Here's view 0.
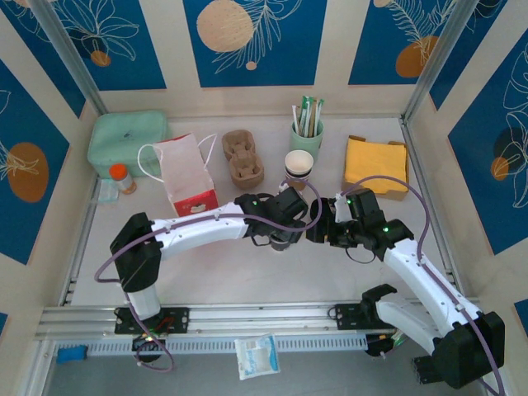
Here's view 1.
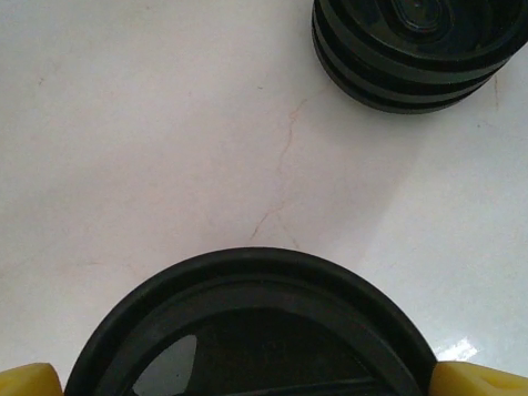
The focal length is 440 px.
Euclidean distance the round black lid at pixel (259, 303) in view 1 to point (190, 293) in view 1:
1.5 cm
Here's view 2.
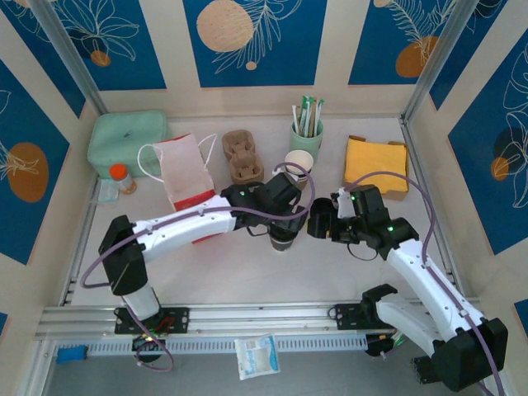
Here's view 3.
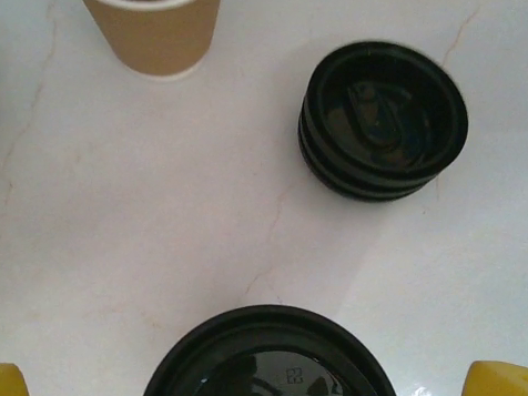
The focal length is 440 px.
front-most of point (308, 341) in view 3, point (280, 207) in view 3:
Point (308, 341) in view 3
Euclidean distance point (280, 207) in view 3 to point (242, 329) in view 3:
13.3 cm
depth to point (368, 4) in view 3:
31.3 cm
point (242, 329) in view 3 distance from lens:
14.4 cm
